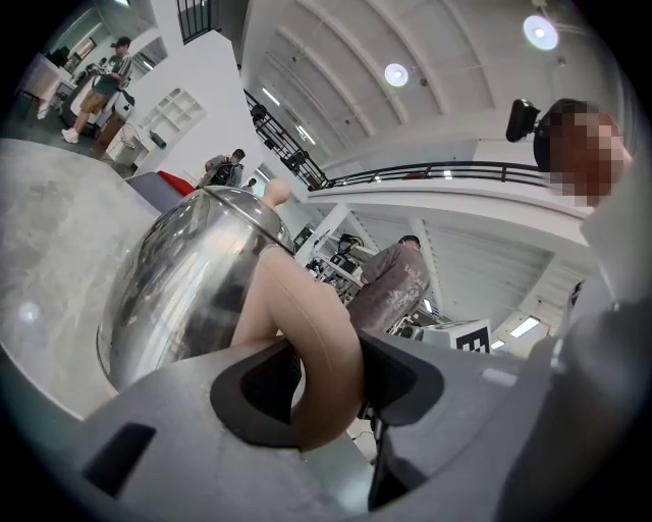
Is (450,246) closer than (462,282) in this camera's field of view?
Yes

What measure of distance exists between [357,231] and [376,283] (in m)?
3.344

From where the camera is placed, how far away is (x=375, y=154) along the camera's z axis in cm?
450.4

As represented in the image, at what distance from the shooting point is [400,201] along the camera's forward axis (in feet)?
6.968

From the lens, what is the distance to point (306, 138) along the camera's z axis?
594.2cm

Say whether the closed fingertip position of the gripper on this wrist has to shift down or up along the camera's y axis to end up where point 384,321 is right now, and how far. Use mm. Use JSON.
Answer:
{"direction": "down", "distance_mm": 359}

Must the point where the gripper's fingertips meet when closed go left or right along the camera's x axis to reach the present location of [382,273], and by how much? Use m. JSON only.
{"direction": "right", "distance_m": 0.353}

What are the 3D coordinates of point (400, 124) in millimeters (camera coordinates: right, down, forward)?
(2463, -4480, 3898)

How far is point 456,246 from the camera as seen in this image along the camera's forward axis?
215.3 cm

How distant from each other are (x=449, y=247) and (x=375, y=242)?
239.3cm

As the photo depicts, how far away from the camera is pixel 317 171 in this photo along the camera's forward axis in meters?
5.282

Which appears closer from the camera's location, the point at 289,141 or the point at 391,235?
the point at 391,235

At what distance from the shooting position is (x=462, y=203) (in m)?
1.366

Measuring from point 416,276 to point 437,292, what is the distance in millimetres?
3967

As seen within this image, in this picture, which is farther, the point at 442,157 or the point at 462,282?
the point at 442,157

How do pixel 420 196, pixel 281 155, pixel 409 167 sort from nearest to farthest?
pixel 420 196
pixel 409 167
pixel 281 155

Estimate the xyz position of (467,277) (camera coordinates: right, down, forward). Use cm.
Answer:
(287.7, 40.3, 251.6)

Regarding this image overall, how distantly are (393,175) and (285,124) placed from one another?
545.6 cm

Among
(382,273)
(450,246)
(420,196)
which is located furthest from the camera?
(450,246)

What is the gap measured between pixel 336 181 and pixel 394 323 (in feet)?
16.370

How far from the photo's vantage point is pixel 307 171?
497.2cm

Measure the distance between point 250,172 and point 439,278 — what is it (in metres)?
5.117

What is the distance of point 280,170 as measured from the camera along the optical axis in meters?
4.228

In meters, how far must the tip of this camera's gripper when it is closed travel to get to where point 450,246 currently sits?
3.071

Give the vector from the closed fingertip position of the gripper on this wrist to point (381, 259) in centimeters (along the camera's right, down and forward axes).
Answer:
(35.0, -4.6, 87.3)

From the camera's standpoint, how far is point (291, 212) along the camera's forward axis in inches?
214.12

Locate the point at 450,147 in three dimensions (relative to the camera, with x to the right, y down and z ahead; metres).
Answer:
(3.258, -2.936, 2.869)
